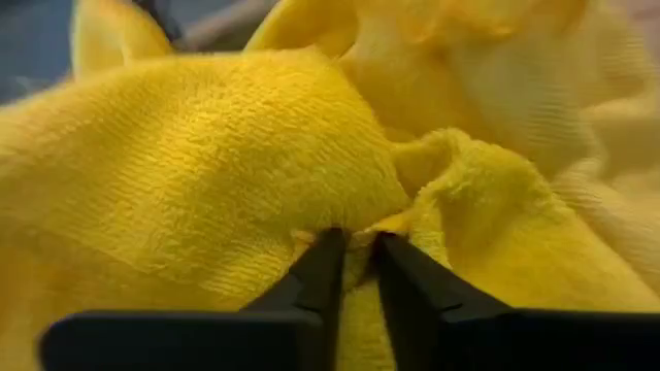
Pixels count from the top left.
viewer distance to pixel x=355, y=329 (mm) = 91
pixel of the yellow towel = x=360, y=229
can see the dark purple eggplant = nope
